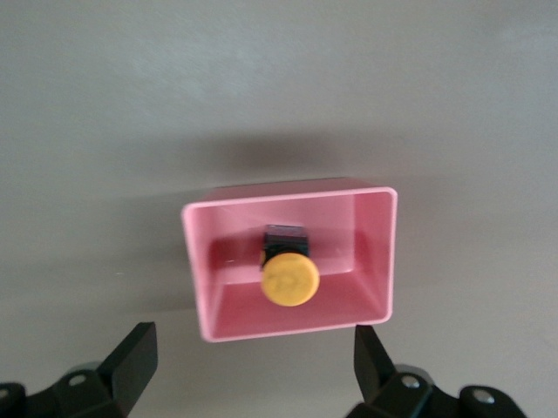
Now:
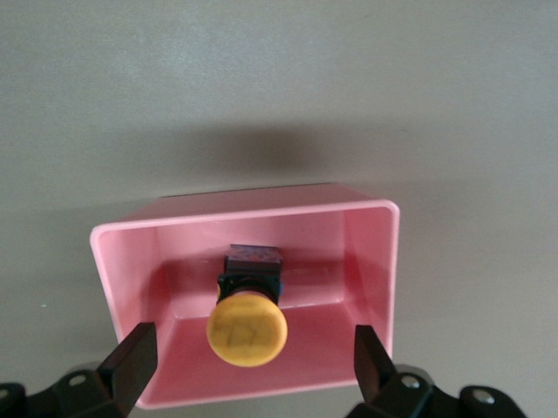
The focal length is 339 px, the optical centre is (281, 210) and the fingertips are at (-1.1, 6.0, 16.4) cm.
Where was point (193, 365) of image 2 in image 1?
[242, 313]
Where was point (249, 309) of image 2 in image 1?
[293, 262]
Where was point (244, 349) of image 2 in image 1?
[288, 292]
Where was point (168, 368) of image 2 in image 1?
[224, 316]
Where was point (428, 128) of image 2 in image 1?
[419, 135]
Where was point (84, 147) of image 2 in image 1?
[159, 149]
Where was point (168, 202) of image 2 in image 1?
[224, 190]
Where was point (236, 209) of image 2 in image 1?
[275, 194]
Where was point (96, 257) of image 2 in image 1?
[185, 226]
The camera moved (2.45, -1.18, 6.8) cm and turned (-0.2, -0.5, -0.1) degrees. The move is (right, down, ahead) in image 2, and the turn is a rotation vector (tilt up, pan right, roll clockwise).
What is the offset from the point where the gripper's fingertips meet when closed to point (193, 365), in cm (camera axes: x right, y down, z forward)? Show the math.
Same point in image 1: (242, 313)
Lens distortion: small
With the camera's turn undone = (242, 313) rotated by (0.2, 0.5, 0.1) degrees = (245, 312)
Disparity in y = 312 - 365 = -53 px
Pixels from centre = 312 - 210 = 102 px
Depth = (focal length × move down - pixels from centre × move ahead) / disparity = (339 × (-1.18) - 102 × 6.8) / (-53) = (-400.02 - 693.6) / (-53) = -1093.62 / (-53) = 20.6 cm
Right of the camera = (x - centre x) × depth / focal length = (193 - 281) × 20.6 / 339 = -5.3 cm
Down from the camera = (y - centre y) × depth / focal length = (365 - 210) × 20.6 / 339 = 9.4 cm
From the fingertips = (right, down, depth) - fingertips = (-5.3, 9.4, 20.6) - (-1.1, 6.0, 16.4) = (-4.2, 3.4, 4.2) cm
Between the fingers? no
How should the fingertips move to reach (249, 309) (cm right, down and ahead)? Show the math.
Same point in image 1: (293, 262)
Lens distortion: small
With the camera's turn undone = (293, 262) rotated by (0.2, 0.5, 0.1) degrees = (296, 261)
Disparity in y = 261 - 309 = -48 px
Pixels from centre = 261 - 210 = 51 px
Depth = (focal length × move down - pixels from centre × move ahead) / disparity = (339 × (-1.18) - 51 × 6.8) / (-48) = (-400.02 - 346.8) / (-48) = -746.82 / (-48) = 15.6 cm
Right of the camera = (x - centre x) × depth / focal length = (249 - 281) × 15.6 / 339 = -1.5 cm
Down from the camera = (y - centre y) × depth / focal length = (309 - 210) × 15.6 / 339 = 4.6 cm
From the fingertips = (right, down, depth) - fingertips = (-1.5, 4.6, 15.6) - (-1.1, 6.0, 16.4) = (-0.4, -1.4, -0.8) cm
Between the fingers? maybe
